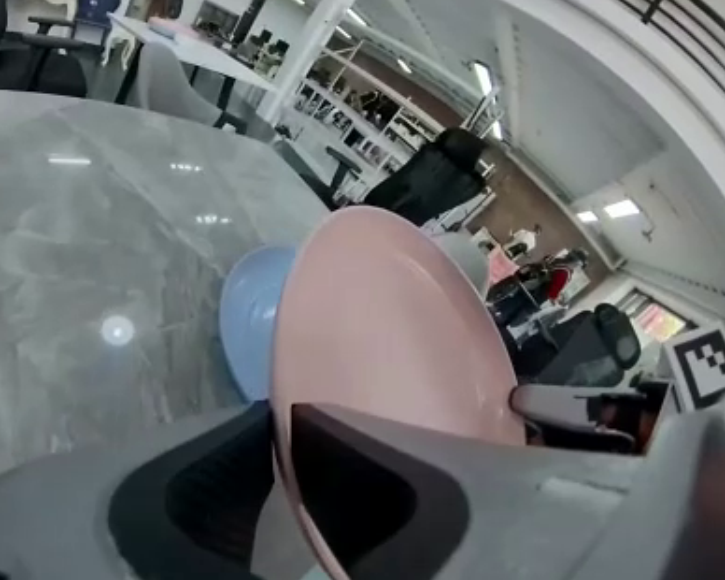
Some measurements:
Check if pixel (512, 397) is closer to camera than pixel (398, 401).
nope

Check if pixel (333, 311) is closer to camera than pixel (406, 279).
yep

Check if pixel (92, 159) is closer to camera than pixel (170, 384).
nope

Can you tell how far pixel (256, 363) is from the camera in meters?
0.229

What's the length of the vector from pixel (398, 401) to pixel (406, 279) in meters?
0.079

